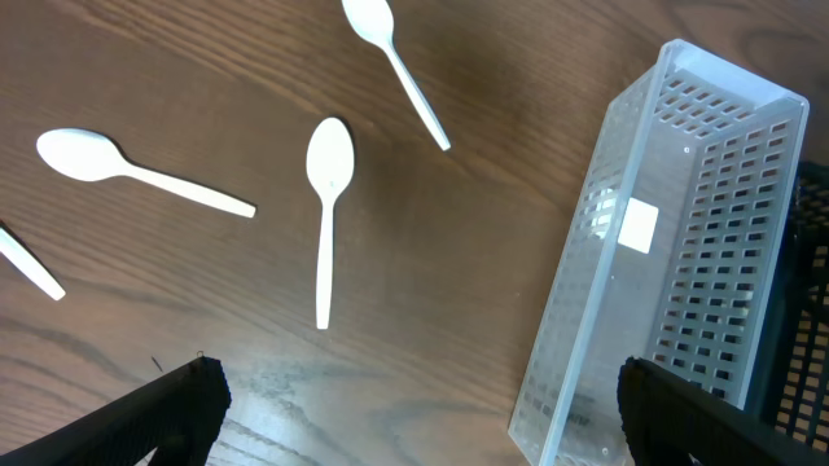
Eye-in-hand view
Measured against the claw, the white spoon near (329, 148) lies left.
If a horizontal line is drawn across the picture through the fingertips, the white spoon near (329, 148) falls above it.
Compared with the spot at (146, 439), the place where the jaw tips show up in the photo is higher.
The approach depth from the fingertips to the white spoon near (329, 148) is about 10.6 inches.
